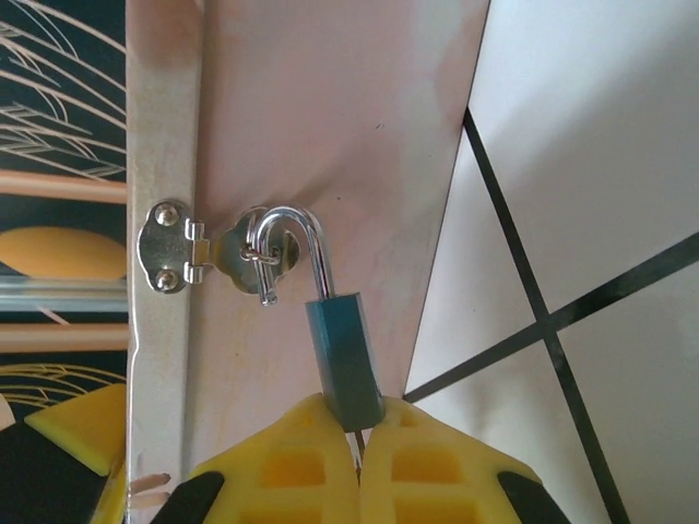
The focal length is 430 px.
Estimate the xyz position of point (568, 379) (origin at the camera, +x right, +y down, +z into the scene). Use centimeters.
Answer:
(4.5, 2.3, 8.7)

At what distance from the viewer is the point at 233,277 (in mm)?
108

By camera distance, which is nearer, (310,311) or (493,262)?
(310,311)

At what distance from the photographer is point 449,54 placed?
0.115m

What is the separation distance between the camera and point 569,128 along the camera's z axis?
0.293ft

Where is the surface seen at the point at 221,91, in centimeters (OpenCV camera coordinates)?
(-2.8, -3.9, 9.5)

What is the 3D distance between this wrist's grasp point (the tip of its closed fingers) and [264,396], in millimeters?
47

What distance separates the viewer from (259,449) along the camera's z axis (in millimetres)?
71

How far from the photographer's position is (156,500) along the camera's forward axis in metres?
0.126

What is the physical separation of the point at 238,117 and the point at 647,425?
10.1 cm

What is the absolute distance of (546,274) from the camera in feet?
0.307

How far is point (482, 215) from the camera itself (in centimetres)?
11.4

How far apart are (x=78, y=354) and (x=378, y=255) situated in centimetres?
71.0

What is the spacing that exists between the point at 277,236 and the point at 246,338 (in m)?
0.033

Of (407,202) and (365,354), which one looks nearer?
(365,354)

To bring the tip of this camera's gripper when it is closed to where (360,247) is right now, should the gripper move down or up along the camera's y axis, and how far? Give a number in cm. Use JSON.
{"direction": "up", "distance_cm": 4.0}

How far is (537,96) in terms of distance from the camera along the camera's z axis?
0.098 meters

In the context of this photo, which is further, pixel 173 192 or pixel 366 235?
pixel 366 235

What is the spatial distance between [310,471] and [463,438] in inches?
1.04

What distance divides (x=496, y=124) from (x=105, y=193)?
1.772 feet

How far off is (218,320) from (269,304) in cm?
1.5

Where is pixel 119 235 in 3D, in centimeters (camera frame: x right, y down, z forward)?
(-32.4, -4.4, 60.6)

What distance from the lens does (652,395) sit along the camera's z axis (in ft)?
0.235

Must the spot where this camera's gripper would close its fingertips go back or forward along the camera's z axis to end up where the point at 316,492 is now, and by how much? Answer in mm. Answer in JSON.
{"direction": "back", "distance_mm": 34}

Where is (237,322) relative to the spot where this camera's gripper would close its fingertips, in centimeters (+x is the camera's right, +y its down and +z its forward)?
(-3.2, -1.9, 2.4)
